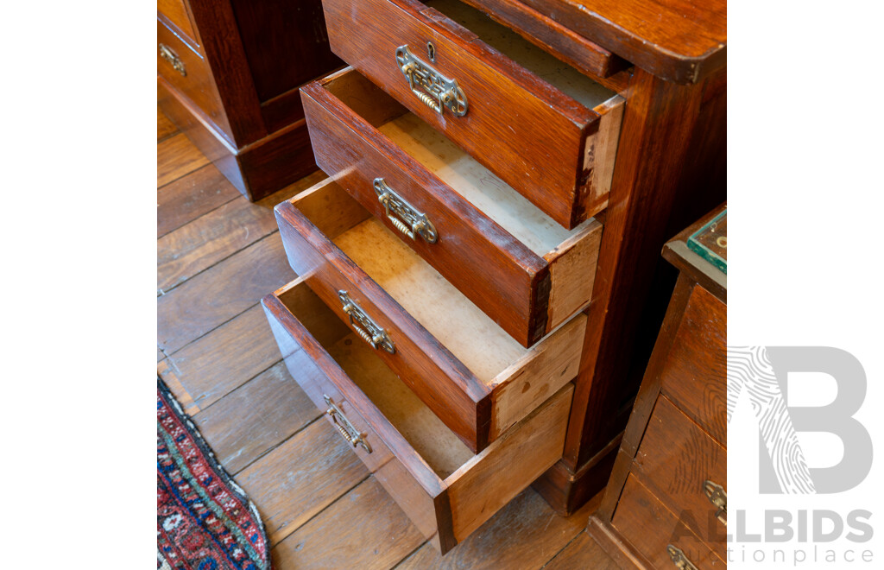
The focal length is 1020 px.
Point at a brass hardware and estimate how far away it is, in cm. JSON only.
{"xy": [431, 83], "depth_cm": 98.6}
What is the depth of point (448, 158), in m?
1.21
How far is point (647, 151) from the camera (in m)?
0.89
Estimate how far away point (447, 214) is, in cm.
101.2
